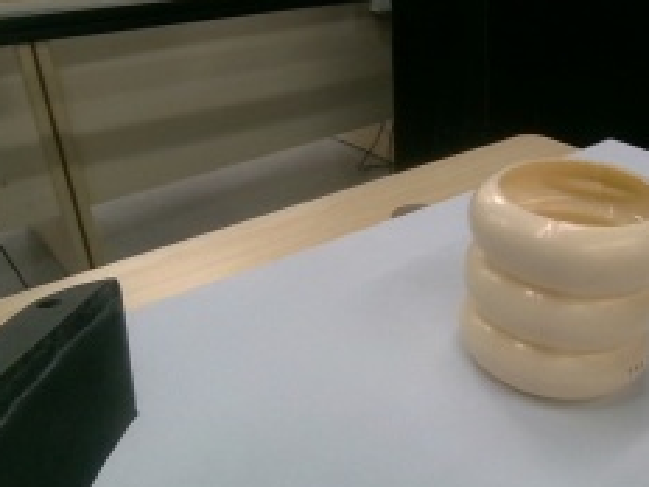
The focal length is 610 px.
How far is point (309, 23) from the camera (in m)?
1.68
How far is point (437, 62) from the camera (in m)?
1.46
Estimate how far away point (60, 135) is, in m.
1.38
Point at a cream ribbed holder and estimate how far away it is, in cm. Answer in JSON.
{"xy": [583, 233], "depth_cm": 26.2}
